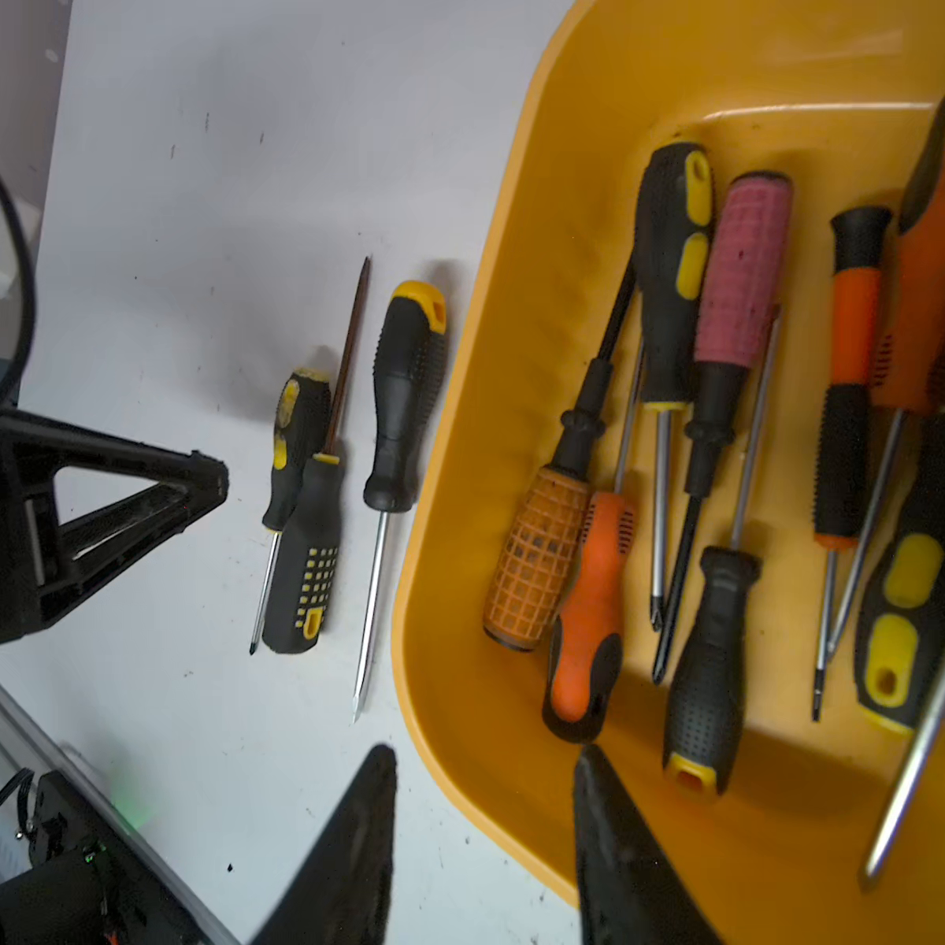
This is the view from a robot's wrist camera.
Operator: how far and which way, in camera directions (left/right, up/down, forward/back), is the black-and-yellow screwdriver at (303, 568) from the orange handle at (587, 635)? No need to be exact.
Robot: Left: 12 centimeters; up: 1 centimeter; forward: 7 centimeters
Operator: Would the gripper, opening to 1 centimeter, be wide enough for the orange handle? Write 1 for yes and 0 for no.
Robot: 0
